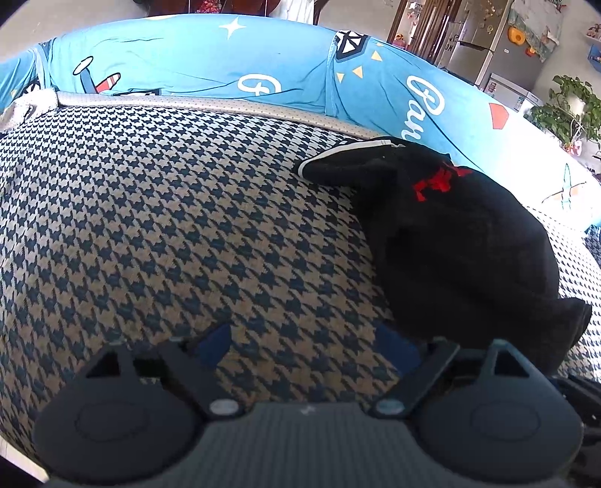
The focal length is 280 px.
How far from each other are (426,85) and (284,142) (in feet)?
0.958

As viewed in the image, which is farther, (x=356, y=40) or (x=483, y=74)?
(x=483, y=74)

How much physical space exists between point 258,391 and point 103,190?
266 mm

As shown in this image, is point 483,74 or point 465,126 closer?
point 465,126

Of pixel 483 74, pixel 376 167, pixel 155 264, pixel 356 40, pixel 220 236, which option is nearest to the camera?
pixel 155 264

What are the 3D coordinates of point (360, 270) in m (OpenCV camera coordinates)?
(0.050, 0.011, 0.253)

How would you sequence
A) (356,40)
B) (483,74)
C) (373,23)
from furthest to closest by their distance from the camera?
1. (373,23)
2. (483,74)
3. (356,40)

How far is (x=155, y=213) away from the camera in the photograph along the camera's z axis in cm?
24.4

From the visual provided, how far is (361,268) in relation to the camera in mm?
255

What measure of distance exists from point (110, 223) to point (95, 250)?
0.115ft

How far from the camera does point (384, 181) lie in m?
0.286

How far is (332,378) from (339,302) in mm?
66

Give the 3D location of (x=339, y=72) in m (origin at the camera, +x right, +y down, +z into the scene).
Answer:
(0.056, -0.315, 0.394)

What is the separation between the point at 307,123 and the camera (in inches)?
16.66

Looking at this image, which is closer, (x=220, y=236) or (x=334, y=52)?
(x=220, y=236)

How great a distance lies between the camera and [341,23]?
278.1 centimetres

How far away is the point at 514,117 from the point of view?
1.365 ft

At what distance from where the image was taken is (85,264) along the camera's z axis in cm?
18.8

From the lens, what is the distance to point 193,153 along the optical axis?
314 millimetres

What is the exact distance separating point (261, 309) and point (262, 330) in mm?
18

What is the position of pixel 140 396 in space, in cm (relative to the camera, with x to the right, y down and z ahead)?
(-4.2, 3.4, 5.5)

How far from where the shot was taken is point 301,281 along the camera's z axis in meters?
0.233

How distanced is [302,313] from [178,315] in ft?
0.306
